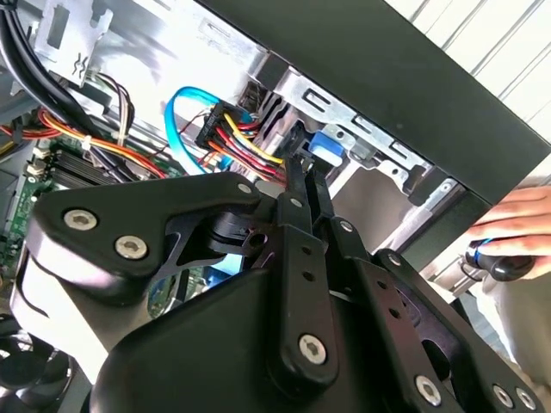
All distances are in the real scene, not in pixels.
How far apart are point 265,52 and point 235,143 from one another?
1.90 inches

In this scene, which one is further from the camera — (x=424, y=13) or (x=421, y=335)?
(x=424, y=13)

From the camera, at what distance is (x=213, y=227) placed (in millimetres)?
115

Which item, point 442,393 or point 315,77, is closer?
point 442,393

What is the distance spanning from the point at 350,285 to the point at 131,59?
0.27 meters

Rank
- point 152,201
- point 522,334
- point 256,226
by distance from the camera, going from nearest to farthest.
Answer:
point 152,201
point 256,226
point 522,334

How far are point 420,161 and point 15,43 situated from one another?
19.8cm

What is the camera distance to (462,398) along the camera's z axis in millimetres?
81

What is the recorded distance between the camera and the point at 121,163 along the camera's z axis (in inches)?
9.94

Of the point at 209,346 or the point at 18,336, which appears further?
the point at 18,336

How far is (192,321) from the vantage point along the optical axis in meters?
0.07

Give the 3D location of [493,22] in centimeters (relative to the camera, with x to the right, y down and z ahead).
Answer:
(18.3, -15.3, 28.2)

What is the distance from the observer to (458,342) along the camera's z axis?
0.299ft

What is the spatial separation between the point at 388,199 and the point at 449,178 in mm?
53

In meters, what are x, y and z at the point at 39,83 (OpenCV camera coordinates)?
(-0.129, -0.066, 0.184)

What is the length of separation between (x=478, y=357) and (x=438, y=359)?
1.1 cm

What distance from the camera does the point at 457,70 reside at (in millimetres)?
131

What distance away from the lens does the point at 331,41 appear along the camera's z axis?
125 mm

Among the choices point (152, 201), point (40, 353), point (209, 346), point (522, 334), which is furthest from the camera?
point (522, 334)

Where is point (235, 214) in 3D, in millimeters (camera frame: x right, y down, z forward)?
(-13, 3, 113)

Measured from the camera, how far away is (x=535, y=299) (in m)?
0.48

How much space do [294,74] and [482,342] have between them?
0.11 m

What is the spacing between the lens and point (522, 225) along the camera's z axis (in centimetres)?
33.5
